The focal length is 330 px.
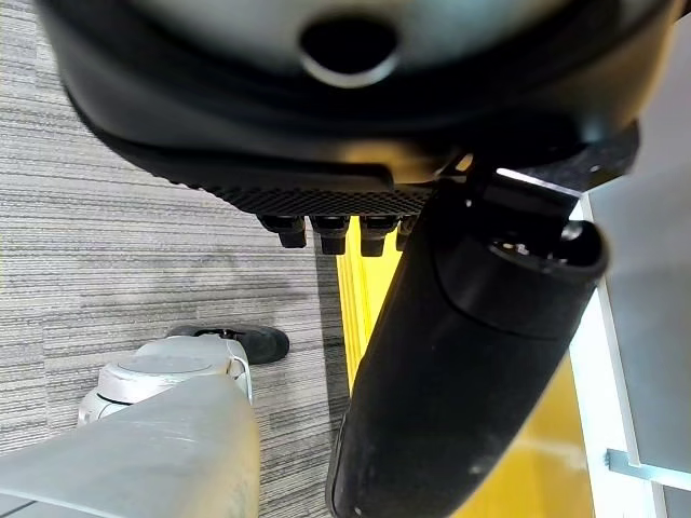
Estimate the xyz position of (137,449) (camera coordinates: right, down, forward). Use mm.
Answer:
(-83, 66, 122)

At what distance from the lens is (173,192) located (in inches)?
21.54

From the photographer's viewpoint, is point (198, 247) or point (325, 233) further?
point (198, 247)

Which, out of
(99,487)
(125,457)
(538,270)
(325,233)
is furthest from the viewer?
(325,233)

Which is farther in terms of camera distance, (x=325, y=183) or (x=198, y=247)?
(x=198, y=247)

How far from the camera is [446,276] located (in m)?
0.075

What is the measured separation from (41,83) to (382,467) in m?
0.710

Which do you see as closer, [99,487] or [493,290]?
[493,290]

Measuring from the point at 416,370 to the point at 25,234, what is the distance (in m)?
0.620

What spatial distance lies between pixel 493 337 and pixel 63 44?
0.091 metres

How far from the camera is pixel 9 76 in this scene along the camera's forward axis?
467 mm

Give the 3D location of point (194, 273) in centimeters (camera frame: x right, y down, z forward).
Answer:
(-27.6, 0.3, 54.8)

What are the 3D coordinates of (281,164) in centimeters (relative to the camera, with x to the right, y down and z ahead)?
(-1.5, -2.1, 6.4)

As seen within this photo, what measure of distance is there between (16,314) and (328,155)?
0.608 meters

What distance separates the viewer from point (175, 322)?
52.7 centimetres

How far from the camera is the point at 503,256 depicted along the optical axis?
0.068 m

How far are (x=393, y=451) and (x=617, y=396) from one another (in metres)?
0.986

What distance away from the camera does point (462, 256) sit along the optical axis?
2.84 inches

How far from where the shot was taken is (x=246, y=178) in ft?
0.229

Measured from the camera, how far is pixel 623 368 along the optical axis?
818 millimetres

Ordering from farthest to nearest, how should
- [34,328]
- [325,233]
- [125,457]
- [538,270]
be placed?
1. [34,328]
2. [325,233]
3. [125,457]
4. [538,270]

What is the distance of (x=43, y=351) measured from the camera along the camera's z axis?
45.4 cm

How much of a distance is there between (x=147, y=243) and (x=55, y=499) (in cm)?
52.0
